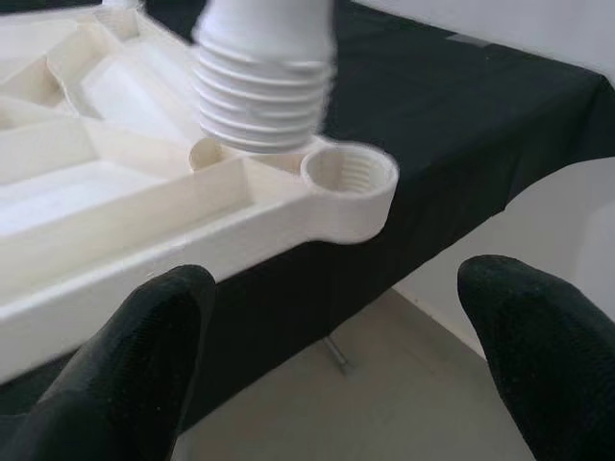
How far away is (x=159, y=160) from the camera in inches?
9.54

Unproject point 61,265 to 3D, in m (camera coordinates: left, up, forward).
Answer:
(0.113, -0.017, 0.174)

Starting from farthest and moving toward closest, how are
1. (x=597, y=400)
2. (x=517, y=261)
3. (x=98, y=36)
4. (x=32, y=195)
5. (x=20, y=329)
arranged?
(x=98, y=36)
(x=32, y=195)
(x=20, y=329)
(x=517, y=261)
(x=597, y=400)

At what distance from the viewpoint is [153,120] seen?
0.910ft

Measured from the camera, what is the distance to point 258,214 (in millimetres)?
185

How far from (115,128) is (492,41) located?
547 millimetres

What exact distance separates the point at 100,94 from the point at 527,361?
34.1 centimetres

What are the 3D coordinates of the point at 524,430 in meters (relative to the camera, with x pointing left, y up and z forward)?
(-0.041, -0.040, 0.078)

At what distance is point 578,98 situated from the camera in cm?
43.2

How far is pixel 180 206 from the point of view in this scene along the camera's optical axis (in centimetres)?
19.5

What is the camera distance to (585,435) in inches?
2.49

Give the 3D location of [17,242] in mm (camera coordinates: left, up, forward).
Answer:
(126, -6, 165)

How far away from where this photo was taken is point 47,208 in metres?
0.218

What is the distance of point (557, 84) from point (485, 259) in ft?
1.457

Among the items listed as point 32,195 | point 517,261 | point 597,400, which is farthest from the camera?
point 32,195

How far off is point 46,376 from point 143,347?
4.86 inches

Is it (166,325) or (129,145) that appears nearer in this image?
(166,325)

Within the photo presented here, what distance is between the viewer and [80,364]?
2.35 inches

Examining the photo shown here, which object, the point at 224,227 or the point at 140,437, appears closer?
the point at 140,437

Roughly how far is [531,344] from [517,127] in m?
0.345

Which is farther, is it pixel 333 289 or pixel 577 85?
pixel 577 85

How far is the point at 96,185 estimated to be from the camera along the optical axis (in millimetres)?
232

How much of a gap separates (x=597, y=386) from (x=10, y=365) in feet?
0.586
